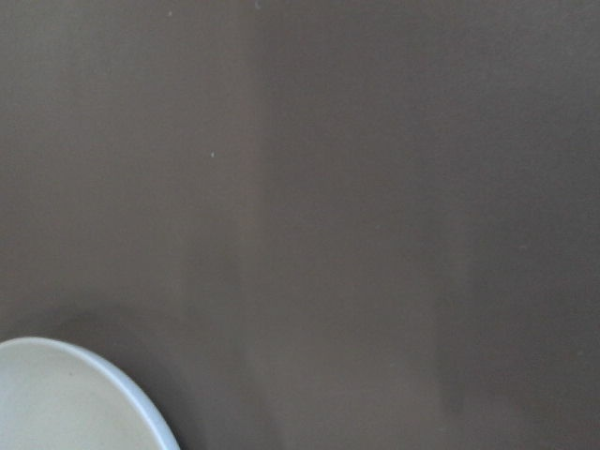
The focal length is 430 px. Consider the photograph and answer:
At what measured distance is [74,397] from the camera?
250 mm

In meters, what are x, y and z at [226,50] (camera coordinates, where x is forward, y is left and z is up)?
(0.221, 0.038, 0.089)

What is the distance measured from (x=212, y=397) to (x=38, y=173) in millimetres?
179

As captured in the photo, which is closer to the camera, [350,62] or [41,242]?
[350,62]

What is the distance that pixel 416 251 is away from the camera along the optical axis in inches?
7.27

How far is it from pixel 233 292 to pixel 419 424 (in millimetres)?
105

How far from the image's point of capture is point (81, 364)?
23.8cm

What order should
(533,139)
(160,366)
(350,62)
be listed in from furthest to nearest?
(160,366), (350,62), (533,139)

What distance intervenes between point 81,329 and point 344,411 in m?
0.167

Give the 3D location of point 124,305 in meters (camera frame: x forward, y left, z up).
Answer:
(0.248, 0.101, -0.047)

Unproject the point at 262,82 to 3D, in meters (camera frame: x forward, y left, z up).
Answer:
(0.214, 0.019, 0.070)

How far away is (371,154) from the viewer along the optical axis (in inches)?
7.57

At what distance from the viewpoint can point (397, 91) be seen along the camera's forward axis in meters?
0.188

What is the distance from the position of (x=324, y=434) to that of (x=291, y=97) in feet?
0.521

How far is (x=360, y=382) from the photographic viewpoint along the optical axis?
19.4 centimetres

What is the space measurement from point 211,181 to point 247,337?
0.081 metres

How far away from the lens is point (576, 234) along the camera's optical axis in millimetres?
162

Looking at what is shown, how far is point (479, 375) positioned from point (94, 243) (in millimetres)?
217

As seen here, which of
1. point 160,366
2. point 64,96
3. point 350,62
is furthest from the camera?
point 64,96

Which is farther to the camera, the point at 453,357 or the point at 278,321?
the point at 278,321

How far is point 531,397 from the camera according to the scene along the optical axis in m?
0.168

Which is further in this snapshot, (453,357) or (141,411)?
(141,411)

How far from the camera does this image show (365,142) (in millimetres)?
193
